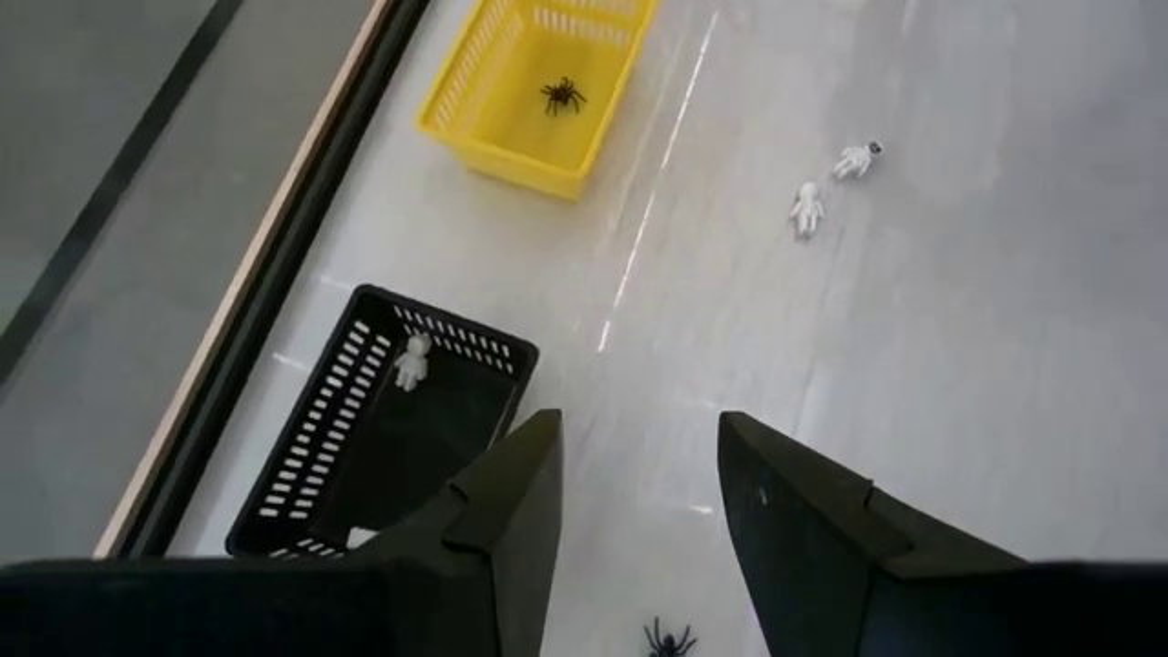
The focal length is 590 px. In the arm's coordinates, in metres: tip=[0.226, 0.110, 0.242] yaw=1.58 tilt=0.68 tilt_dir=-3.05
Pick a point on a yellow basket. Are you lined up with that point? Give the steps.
Yellow basket: at (533, 42)
Where the gripper would land if it went straight down: (637, 507)
Error right in the image ≈ -0.068 m
Error up in the image ≈ 0.331 m
Image right, in the arm's axes = (cos(yaw), sin(yaw)) = (cos(1.58), sin(1.58)) = (-0.009, 1.000)
Image up, in the arm's axes = (-sin(yaw), cos(yaw)) = (-1.000, -0.009)
Move = error right · image right + error up · image up = -0.068 · (-0.009, 1.000) + 0.331 · (-1.000, -0.009) = (-0.330, -0.071) m
New position = tip + move = (0.226, 0.110) + (-0.330, -0.071) = (-0.104, 0.039) m
Length of the move = √((-0.330)² + (-0.071)²) = 0.338 m
Lined up (within 0.02 m)? 0.338 ≥ 0.02, so no
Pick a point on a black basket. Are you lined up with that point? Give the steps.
Black basket: at (375, 444)
Where the gripper would land if it went straight down: (637, 507)
Error right in the image ≈ -0.157 m
Error up in the image ≈ 0.036 m
Image right, in the arm's axes = (cos(yaw), sin(yaw)) = (cos(1.58), sin(1.58)) = (-0.009, 1.000)
Image up, in the arm's axes = (-sin(yaw), cos(yaw)) = (-1.000, -0.009)
Move = error right · image right + error up · image up = -0.157 · (-0.009, 1.000) + 0.036 · (-1.000, -0.009) = (-0.035, -0.157) m
New position = tip + move = (0.226, 0.110) + (-0.035, -0.157) = (0.191, -0.047) m
Length of the move = √((-0.035)² + (-0.157)²) = 0.161 m
Lined up (within 0.02 m)? 0.161 ≥ 0.02, so no
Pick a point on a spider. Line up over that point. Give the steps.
Spider: at (561, 93)
Where the gripper would land if it went straight down: (637, 507)
Error right in the image ≈ -0.046 m
Error up in the image ≈ 0.283 m
Image right, in the arm's axes = (cos(yaw), sin(yaw)) = (cos(1.58), sin(1.58)) = (-0.009, 1.000)
Image up, in the arm's axes = (-sin(yaw), cos(yaw)) = (-1.000, -0.009)
Move = error right · image right + error up · image up = -0.046 · (-0.009, 1.000) + 0.283 · (-1.000, -0.009) = (-0.283, -0.049) m
New position = tip + move = (0.226, 0.110) + (-0.283, -0.049) = (-0.057, 0.061) m
Length of the move = √((-0.283)² + (-0.049)²) = 0.287 m
Already lined up (within 0.02 m)? 0.287 ≥ 0.02, so no
